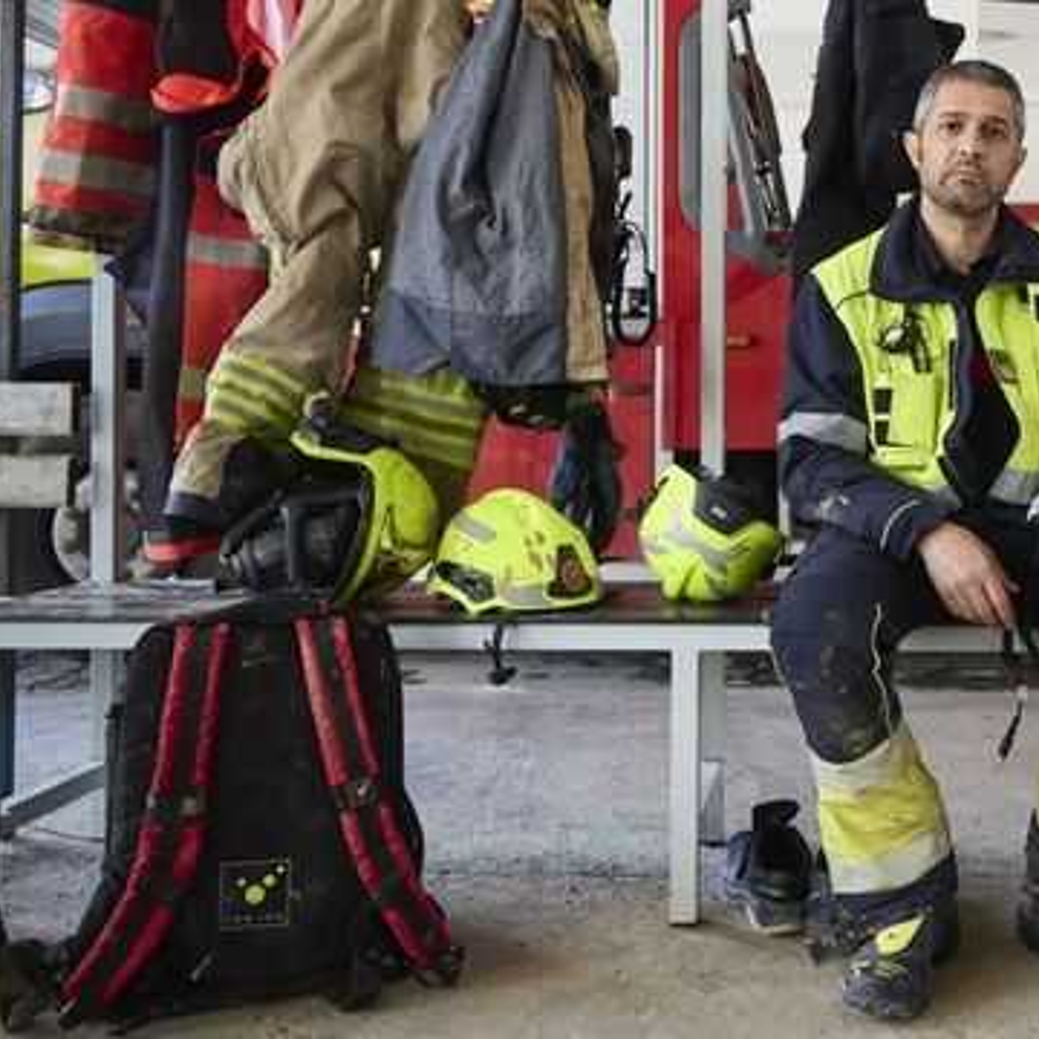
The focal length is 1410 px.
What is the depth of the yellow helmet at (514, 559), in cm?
231.2
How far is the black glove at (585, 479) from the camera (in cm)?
277.1
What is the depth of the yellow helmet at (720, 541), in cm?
240.4
